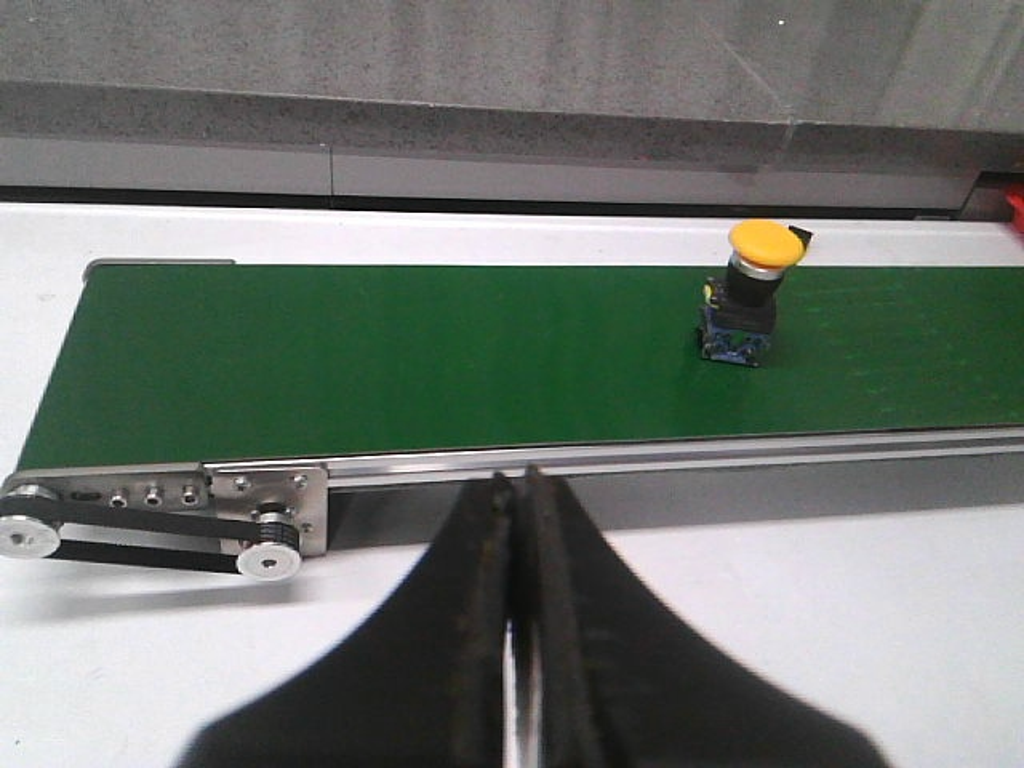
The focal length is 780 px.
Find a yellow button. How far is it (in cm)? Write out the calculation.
Pixel: (762, 240)
Edge pixels: (732, 244), (802, 244)
Span in pixels = 802 − 732 = 70 px
Real span ≈ 3.9 cm
Depth = focal length × real span ÷ span in pixels = 780 × 3.9 ÷ 70 = 43.5 cm
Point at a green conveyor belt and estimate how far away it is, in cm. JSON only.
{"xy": [189, 364], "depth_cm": 39.1}
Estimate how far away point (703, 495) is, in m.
0.46
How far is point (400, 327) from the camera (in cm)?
43.1
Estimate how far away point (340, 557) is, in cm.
39.9
